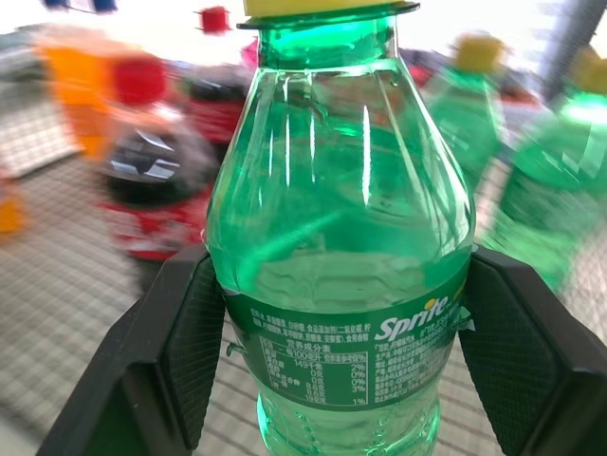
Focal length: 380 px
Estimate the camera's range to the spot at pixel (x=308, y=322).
68 mm
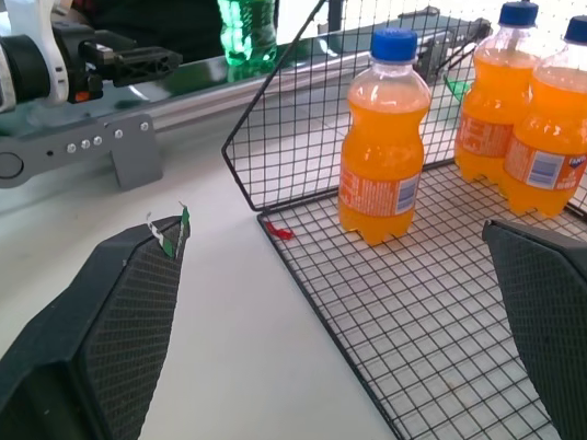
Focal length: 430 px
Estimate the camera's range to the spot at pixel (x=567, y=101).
296 mm
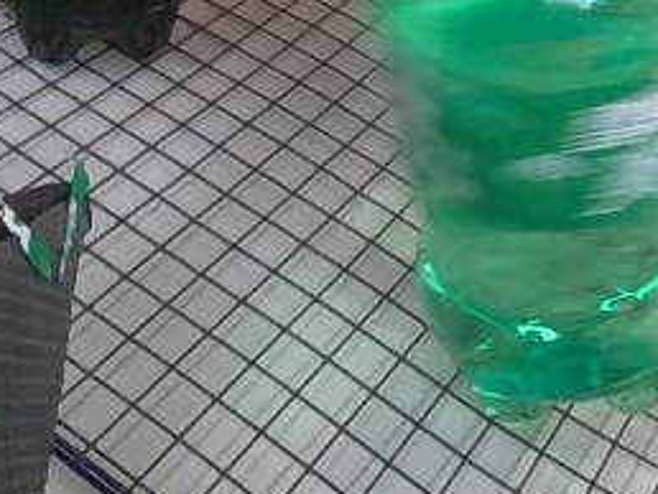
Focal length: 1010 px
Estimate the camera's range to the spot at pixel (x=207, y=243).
257 mm
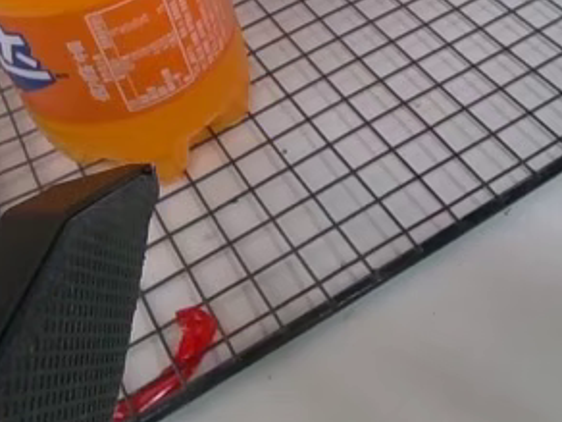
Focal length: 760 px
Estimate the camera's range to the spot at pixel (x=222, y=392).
172 mm
